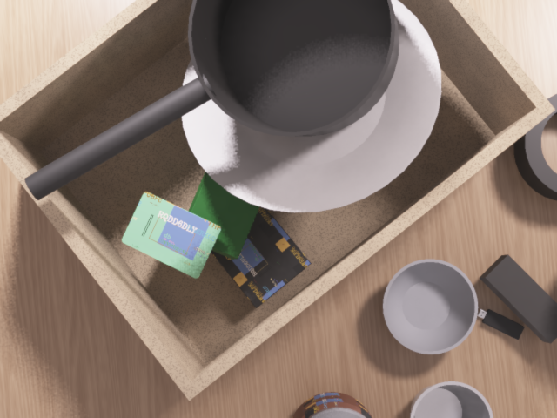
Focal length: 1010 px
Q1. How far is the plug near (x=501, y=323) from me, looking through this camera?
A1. 101.9 cm

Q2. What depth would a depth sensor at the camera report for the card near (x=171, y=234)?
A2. 96.1 cm

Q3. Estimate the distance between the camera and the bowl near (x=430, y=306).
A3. 102.3 cm

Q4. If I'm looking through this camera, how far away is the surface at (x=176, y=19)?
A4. 96.5 cm

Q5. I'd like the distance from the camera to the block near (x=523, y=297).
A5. 99.6 cm

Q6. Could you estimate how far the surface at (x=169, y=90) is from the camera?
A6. 104.1 cm

